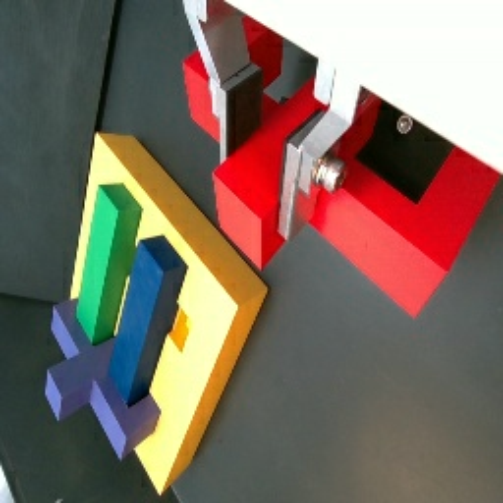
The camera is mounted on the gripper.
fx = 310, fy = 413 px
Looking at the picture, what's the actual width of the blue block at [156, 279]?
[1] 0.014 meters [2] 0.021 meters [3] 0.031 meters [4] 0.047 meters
[4]
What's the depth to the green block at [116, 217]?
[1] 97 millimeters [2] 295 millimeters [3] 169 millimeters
[2]
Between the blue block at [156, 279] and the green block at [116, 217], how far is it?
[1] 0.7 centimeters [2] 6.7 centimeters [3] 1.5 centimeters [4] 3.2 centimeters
[2]
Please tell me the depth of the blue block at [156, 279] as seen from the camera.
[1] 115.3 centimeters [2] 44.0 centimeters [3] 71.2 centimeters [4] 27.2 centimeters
[4]
